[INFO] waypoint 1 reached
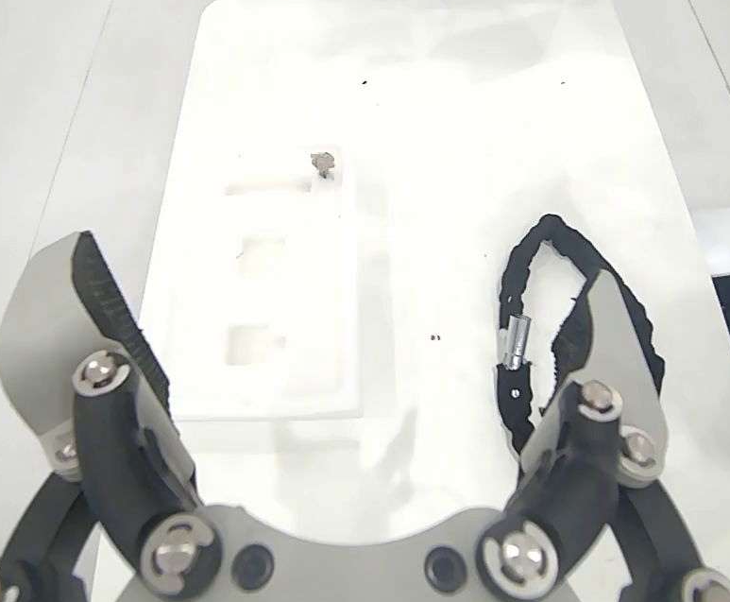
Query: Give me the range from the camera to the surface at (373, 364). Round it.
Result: Estimated at 44 cm.
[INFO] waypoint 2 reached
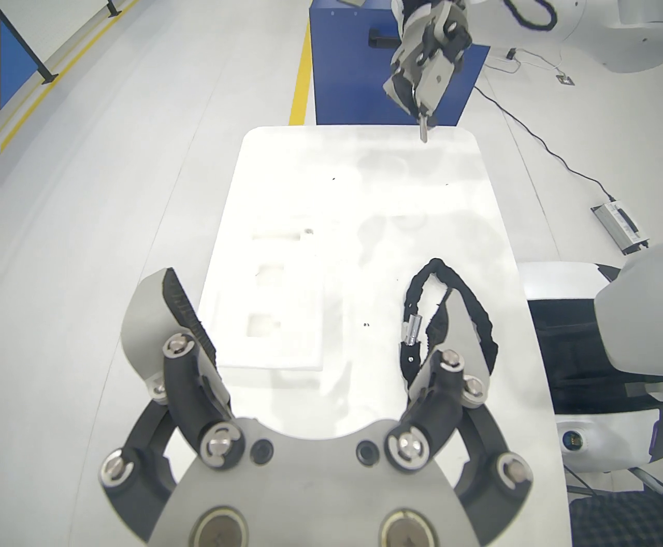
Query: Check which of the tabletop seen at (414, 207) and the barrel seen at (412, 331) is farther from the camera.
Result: The tabletop.
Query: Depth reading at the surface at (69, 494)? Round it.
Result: I'd say 80 cm.
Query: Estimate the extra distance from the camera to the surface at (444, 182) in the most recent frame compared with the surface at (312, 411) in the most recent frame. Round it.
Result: Roughly 18 cm.
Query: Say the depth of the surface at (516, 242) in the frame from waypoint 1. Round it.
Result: It's roughly 48 cm from the lens.
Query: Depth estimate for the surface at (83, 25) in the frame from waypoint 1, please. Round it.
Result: 143 cm from the camera.
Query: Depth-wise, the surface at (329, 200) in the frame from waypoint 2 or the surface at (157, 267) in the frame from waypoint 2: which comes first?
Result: I'd say the surface at (329, 200) in the frame from waypoint 2.
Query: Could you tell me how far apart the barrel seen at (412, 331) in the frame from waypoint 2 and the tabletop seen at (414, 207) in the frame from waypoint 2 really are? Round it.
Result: Roughly 28 cm in a straight line.
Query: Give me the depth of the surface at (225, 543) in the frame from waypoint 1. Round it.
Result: Approximately 6 cm.
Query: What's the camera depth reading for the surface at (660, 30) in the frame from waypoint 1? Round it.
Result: It's roughly 134 cm from the lens.
